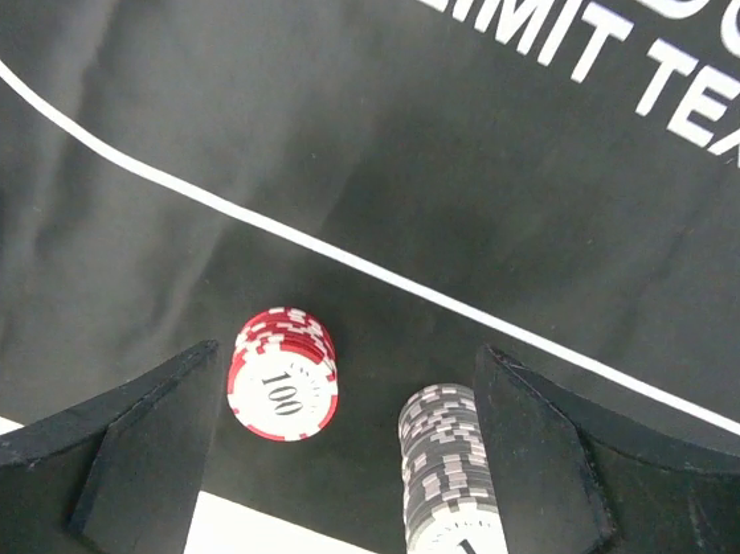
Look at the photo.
Q: How far back from the lens is the black felt mat at (336, 132) in centimeters? Digits only.
A: 19.0
Q: Out of the spot at (387, 481) and the spot at (249, 349), which is closer in?
A: spot at (249, 349)
Q: what's the real distance the black felt mat at (336, 132) to the spot at (274, 171)
(in centimeters) Digits only.
A: 2.7
Q: Estimate the camera's range to the spot at (274, 171). (in centimeters) Digits only.
A: 19.3
Q: Along the viewing direction, how far away is the spot at (436, 415) in centimeters? Digits only.
A: 20.3
